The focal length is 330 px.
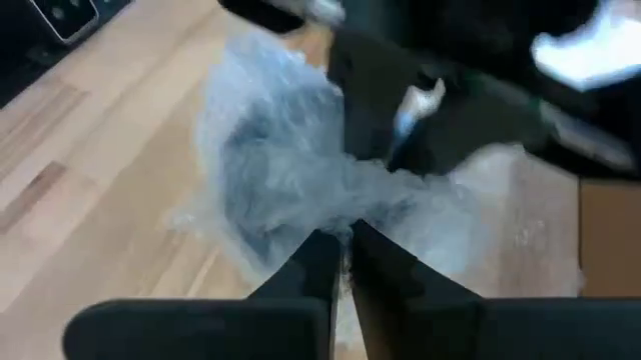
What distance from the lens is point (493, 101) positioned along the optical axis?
94 millimetres

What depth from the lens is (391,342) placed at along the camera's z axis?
0.06m

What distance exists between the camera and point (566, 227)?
0.780 feet

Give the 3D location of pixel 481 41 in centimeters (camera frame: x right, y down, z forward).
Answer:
(4.2, -3.7, 8.5)

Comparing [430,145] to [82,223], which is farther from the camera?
[82,223]

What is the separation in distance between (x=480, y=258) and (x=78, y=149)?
0.29 metres

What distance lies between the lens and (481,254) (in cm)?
22.1

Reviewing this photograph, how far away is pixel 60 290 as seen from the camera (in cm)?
18.3

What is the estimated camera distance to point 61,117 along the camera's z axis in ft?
0.76

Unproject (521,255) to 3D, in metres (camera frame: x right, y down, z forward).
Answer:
(0.139, 0.052, 0.224)

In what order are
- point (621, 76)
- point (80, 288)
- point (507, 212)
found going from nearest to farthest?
point (621, 76) < point (80, 288) < point (507, 212)

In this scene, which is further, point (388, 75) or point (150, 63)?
point (150, 63)

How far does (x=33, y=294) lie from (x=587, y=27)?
0.27m

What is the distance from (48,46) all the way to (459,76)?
0.31 meters

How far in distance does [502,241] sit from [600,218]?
0.09 metres

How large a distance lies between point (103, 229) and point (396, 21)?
206 mm

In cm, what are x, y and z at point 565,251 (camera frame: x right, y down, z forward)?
(17.4, 5.0, 22.9)

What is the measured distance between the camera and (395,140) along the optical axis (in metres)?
0.11

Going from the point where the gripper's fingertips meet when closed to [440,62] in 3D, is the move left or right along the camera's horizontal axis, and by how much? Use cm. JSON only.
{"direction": "right", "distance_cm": 2.3}

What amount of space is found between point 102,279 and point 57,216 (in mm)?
53

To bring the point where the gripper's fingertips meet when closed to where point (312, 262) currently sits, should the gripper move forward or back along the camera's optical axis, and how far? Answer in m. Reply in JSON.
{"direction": "back", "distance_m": 0.037}

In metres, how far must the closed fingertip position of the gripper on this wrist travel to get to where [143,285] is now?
0.15

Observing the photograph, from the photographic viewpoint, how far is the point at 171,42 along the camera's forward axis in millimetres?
276

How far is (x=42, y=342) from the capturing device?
17.2 cm

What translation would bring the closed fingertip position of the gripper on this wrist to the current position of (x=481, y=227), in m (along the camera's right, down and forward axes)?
(0.103, 0.014, 0.120)

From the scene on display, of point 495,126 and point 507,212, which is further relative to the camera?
point 507,212

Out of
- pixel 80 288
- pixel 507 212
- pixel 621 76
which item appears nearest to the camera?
pixel 621 76
